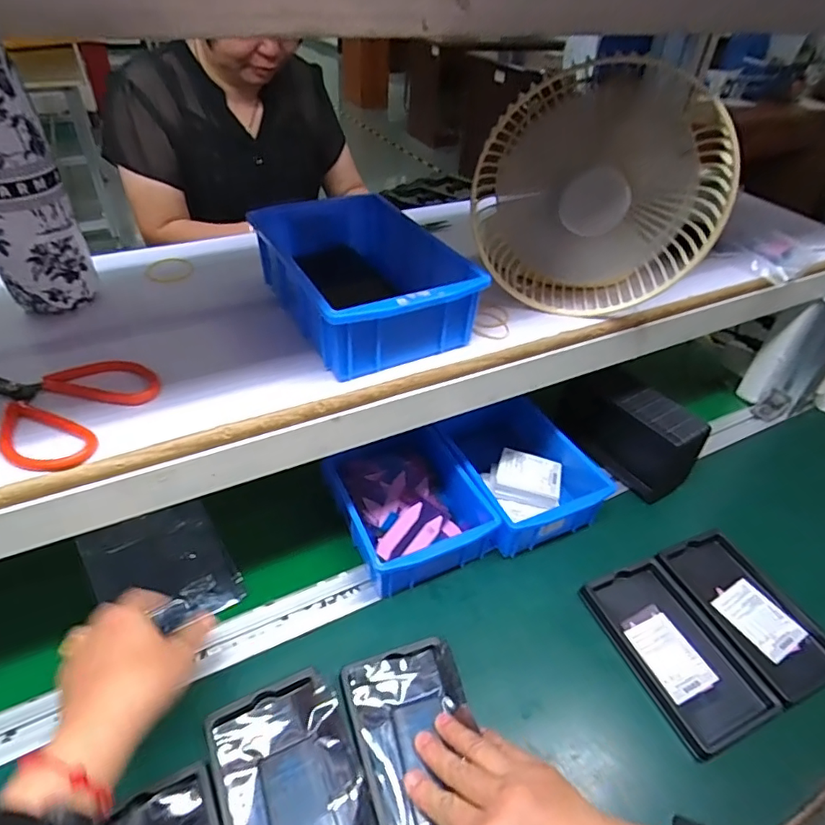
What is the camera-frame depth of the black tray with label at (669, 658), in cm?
49.5
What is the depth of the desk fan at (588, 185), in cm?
45.4
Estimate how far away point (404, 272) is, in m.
0.421
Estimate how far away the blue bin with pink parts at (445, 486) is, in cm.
55.2
